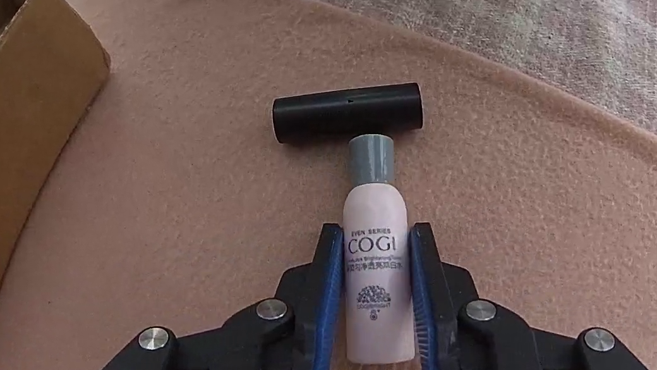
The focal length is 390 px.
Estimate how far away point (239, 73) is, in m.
0.16
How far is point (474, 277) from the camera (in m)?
0.12
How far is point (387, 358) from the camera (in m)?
0.10
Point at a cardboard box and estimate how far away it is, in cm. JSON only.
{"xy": [59, 56], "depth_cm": 12.0}
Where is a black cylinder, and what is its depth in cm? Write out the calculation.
Pixel: (374, 110)
Edges: (273, 122), (421, 106)
Span in the image = √((421 - 273)² + (122 - 106)²) = 149 px
Real span ≈ 5.1 cm
Distance = focal length · real span / span in the image = 390 · 5.1 / 149 = 13.3 cm
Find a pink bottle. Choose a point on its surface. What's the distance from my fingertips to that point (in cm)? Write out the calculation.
Where the fingertips would meet: pixel (378, 242), depth ≈ 12.9 cm
Pink bottle: pixel (374, 215), depth ≈ 11.3 cm
Ahead = object depth - fingertip depth = 11.3 - 12.9 = -1.6 cm
Right of the fingertips ≈ -0.1 cm
Down from the fingertips ≈ -1.3 cm
Total distance = √(ahead² + right² + down²) = √((-1.6)² + (-0.1)² + (-1.3)²) = 2.1 cm
